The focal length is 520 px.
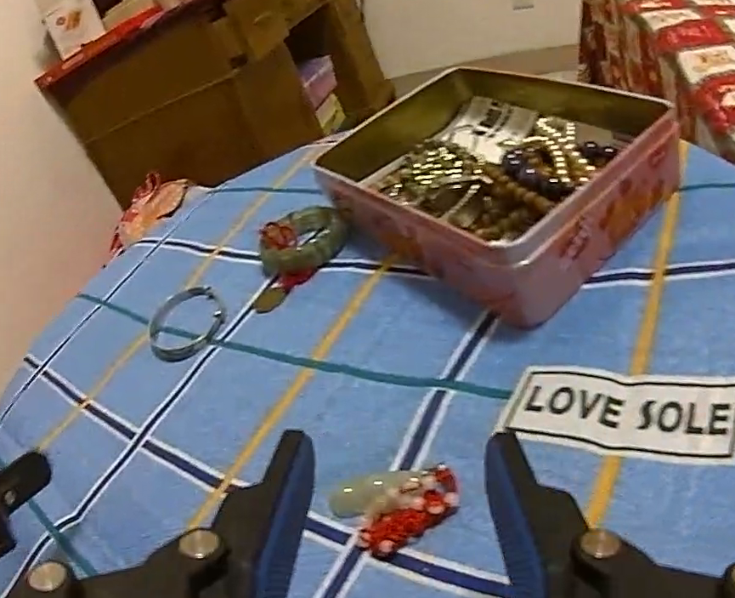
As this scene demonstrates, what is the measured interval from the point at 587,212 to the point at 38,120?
1.481 meters

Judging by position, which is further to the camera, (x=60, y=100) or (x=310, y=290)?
(x=60, y=100)

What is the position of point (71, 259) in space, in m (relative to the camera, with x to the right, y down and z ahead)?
(-0.832, -0.116, 1.295)

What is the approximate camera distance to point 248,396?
0.885 ft

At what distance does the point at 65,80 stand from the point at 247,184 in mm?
1141

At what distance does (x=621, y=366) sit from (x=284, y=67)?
133.5 centimetres

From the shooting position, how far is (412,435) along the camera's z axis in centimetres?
21.4

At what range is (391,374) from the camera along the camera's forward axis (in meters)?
0.246

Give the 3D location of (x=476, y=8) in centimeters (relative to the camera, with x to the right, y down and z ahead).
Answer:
(44.2, -121.9, 191.3)

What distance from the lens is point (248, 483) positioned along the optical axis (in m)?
0.225

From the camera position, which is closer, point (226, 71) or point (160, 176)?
point (226, 71)

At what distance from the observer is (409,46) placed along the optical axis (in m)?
2.105

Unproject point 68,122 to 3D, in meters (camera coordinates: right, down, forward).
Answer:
(-0.878, -0.519, 1.283)

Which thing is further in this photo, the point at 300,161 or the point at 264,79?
the point at 264,79

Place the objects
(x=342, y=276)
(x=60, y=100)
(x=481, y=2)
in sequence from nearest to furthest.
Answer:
1. (x=342, y=276)
2. (x=60, y=100)
3. (x=481, y=2)

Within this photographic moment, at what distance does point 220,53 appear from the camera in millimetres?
1088

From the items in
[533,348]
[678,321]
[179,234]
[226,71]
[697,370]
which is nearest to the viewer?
[697,370]

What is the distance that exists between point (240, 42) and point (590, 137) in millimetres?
1035

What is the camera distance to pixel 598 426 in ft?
0.591

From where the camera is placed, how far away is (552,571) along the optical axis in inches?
2.70

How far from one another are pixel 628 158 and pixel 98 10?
147.7cm

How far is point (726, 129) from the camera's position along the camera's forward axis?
33.8cm

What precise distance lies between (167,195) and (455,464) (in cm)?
125.6
